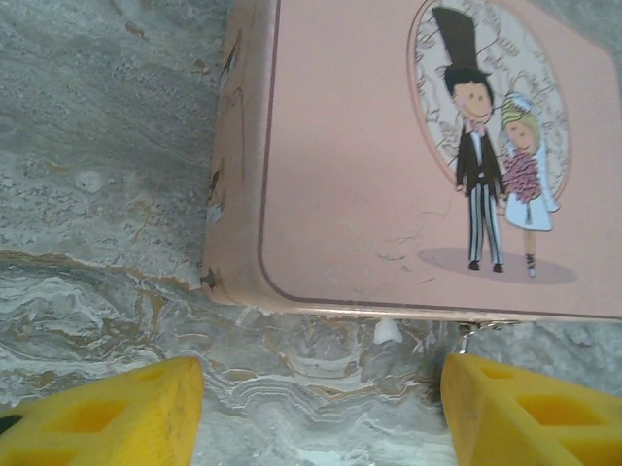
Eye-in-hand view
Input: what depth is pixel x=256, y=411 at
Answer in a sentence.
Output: The distance between the lens and pixel x=256, y=411 is 18.9 cm.
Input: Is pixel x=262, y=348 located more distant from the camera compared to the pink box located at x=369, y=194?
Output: yes
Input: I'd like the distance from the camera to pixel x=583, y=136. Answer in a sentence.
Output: As far as I can tell, pixel x=583, y=136 is 21.7 cm from the camera.
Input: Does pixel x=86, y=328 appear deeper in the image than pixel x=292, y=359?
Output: no
